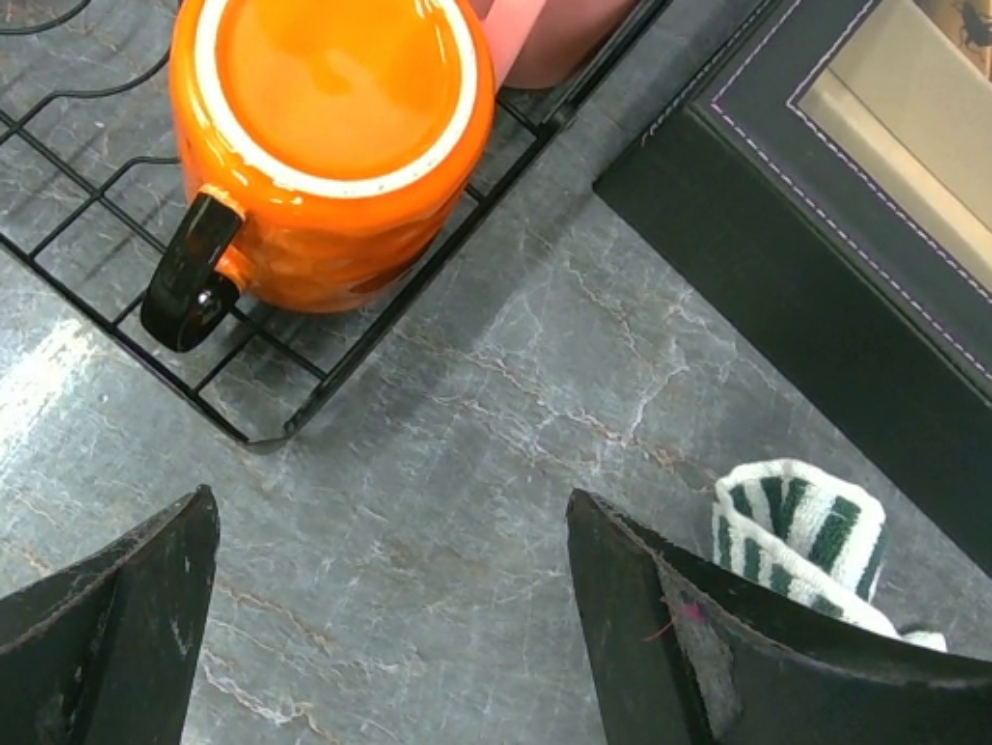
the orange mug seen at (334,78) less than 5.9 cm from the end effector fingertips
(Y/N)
N
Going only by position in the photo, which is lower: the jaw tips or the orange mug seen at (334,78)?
The jaw tips are lower in the photo.
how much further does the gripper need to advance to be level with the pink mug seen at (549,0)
Approximately 15.5 cm.
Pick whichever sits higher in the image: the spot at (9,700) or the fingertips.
In the image, the fingertips appear higher than the spot at (9,700).
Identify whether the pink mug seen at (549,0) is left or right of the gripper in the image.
Right for the pink mug seen at (549,0).
